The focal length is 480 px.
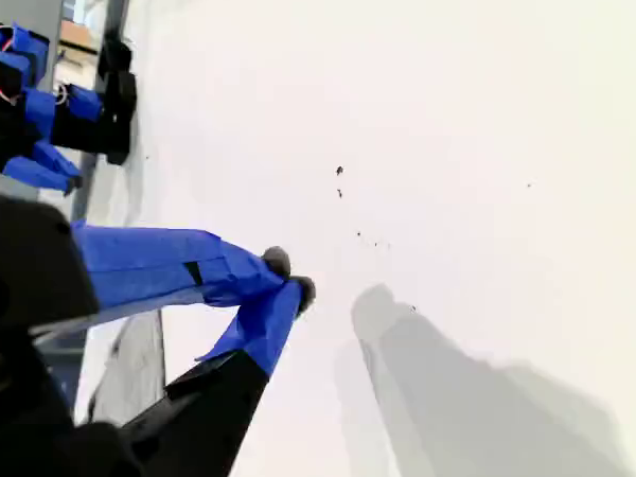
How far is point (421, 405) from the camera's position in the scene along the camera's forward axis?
13.2cm

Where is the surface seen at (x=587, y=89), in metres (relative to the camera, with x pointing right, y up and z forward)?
(0.059, 0.033, 0.104)

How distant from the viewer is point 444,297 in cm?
13.0

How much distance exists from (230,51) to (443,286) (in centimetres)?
24.9

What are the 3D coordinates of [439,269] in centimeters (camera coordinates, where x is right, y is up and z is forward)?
(3.4, -0.9, 13.2)

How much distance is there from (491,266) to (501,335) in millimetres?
17

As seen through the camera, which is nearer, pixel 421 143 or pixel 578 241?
pixel 578 241

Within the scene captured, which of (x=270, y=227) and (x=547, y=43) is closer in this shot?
(x=547, y=43)

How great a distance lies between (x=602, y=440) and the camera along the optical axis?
0.300 feet

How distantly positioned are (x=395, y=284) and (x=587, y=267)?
0.193 ft

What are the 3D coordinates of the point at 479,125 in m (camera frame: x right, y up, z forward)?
(0.043, 0.030, 0.128)

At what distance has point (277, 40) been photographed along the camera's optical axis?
255mm

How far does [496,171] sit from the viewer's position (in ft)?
0.397

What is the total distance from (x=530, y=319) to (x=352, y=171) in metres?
0.088

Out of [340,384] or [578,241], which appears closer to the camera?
[578,241]

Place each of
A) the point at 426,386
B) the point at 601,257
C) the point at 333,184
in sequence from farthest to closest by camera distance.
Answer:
the point at 333,184 → the point at 426,386 → the point at 601,257

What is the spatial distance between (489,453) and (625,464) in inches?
1.22

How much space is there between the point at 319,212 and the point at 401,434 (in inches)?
3.51

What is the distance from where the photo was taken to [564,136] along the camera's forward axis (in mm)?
107

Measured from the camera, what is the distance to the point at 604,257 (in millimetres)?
96

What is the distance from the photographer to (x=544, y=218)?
10.8cm

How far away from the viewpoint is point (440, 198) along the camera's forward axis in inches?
5.37

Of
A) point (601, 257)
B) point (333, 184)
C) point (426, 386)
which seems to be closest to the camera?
point (601, 257)
